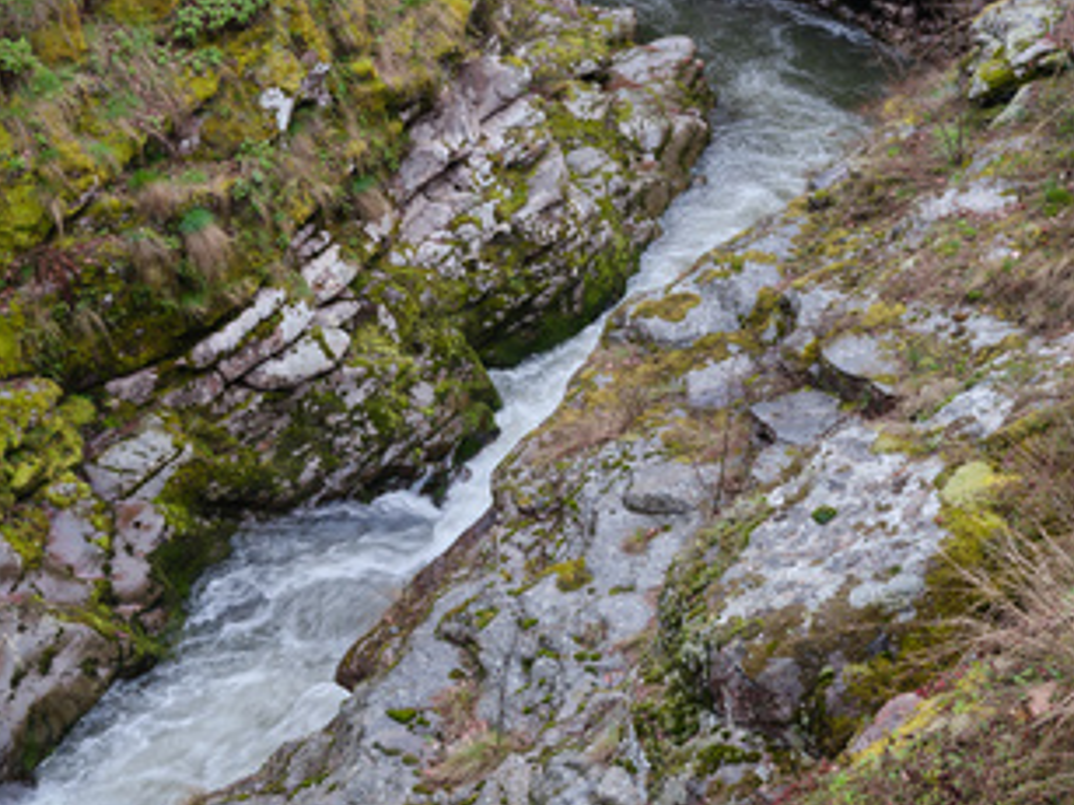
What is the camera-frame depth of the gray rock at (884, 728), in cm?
277.1
